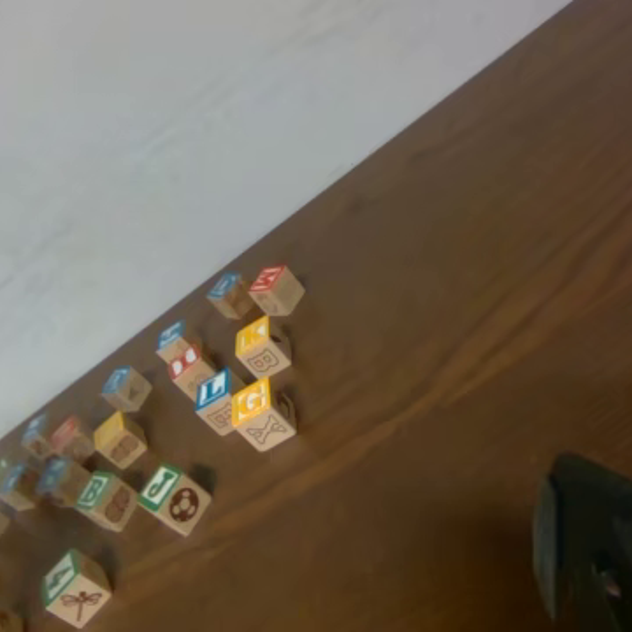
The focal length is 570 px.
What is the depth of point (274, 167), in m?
0.579
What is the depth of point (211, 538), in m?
0.343
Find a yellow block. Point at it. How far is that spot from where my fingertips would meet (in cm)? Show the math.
Where the fingertips would meet: pixel (236, 522), depth ≈ 9.5 cm
Yellow block: pixel (251, 397), depth ≈ 36.4 cm
Forward = object depth − fingertip depth = 36.4 − 9.5 = 26.9 cm
Right of the fingertips ≈ 1.0 cm
Down from the fingertips ≈ 1.9 cm
Total distance = √(forward² + right² + down²) = √(26.9² + 1.0² + 1.9²) = 27.0 cm
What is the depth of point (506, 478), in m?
0.252
